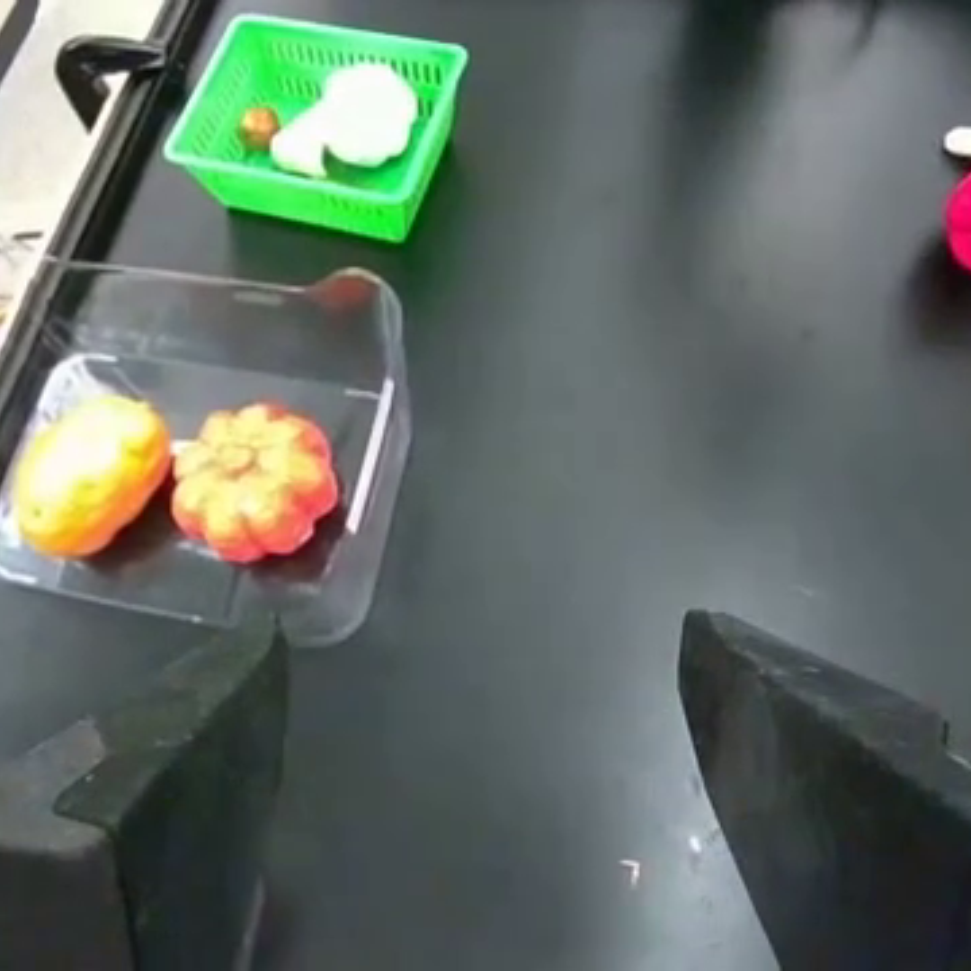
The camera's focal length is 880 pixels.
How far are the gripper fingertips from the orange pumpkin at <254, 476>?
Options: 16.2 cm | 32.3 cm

32.3 cm

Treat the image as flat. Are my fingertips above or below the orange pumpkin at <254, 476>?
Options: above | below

below

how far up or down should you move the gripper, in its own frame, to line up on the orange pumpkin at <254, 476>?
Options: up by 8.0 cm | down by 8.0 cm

down by 8.0 cm

